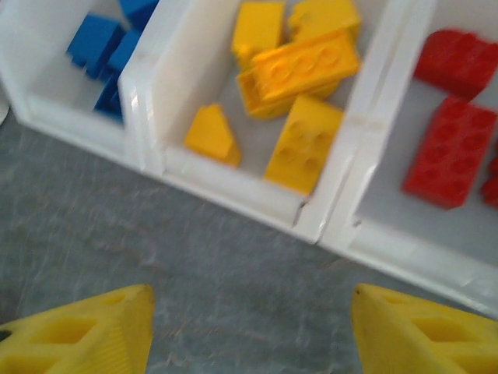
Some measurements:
Input: Camera-to-studs-up brick at pixel 441,175 range?
(A) 805 mm (B) 382 mm (C) 1696 mm (D) 181 mm
Output: (D)
Input: Estimate the left/right move needed to align the gripper with the studs-up brick at pixel 441,175.
(A) 113 mm to the left (B) 113 mm to the right
Output: (B)
